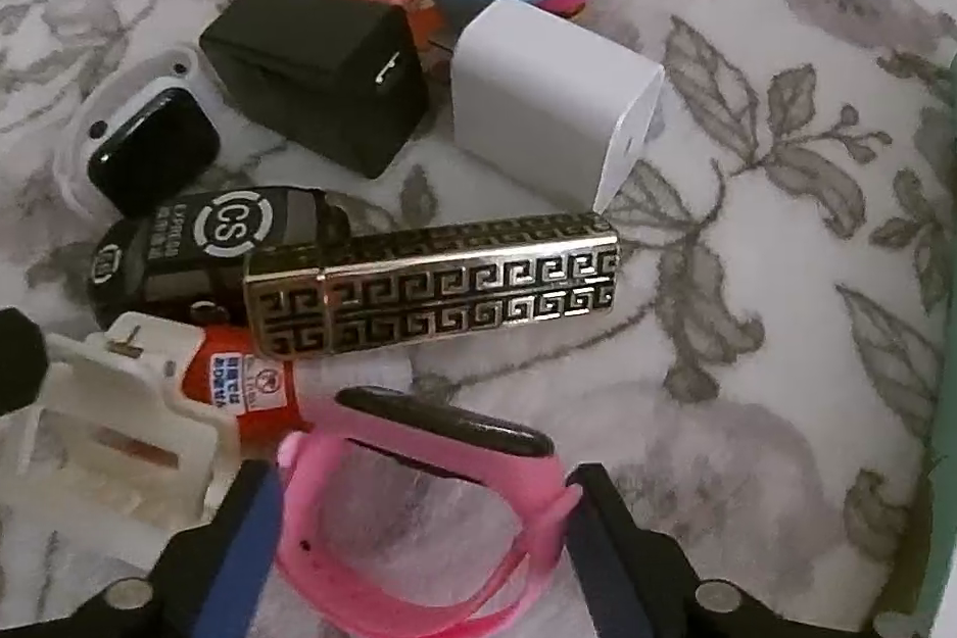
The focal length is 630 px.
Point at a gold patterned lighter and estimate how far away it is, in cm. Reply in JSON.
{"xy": [408, 286], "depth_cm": 12.5}
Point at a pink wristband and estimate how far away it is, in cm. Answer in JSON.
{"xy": [356, 604], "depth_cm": 12.2}
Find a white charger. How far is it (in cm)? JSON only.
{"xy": [549, 102], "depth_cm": 12.6}
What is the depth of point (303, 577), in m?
0.122
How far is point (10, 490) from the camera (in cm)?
12.3
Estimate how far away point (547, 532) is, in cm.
10.5
